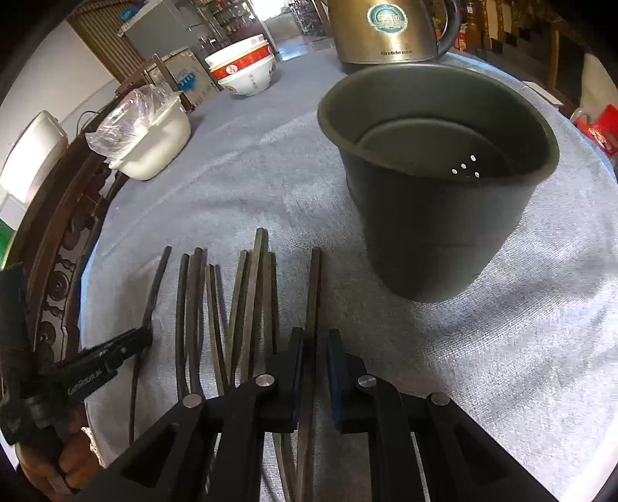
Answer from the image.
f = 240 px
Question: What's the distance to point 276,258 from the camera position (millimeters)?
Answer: approx. 159 millimeters

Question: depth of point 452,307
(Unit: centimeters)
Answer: approx. 11 centimeters

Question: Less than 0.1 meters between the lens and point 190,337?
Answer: no

